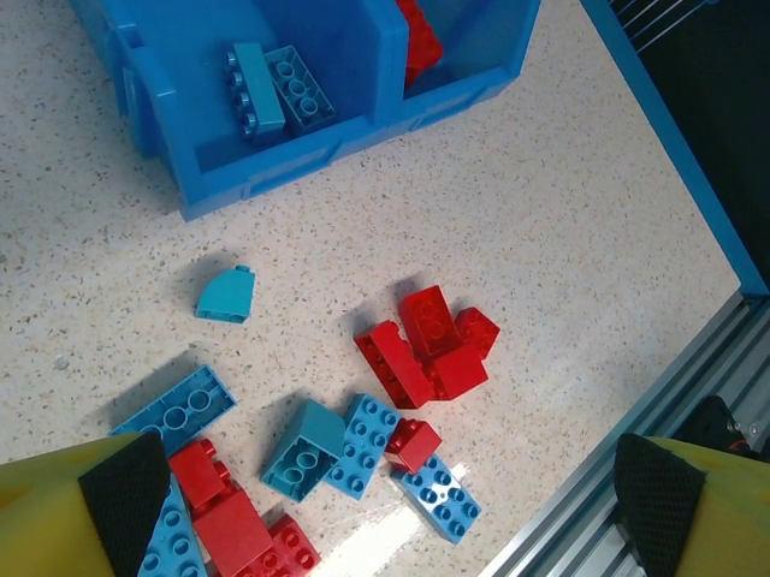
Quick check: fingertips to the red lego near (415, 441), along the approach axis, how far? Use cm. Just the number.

17.1

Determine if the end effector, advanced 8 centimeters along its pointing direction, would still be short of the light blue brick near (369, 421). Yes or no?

yes

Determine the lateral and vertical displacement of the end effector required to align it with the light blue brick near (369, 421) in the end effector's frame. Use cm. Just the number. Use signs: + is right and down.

-1.5, 15.6

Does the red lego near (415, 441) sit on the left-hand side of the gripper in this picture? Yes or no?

no

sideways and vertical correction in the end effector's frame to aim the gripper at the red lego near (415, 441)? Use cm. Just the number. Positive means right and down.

1.7, 16.7

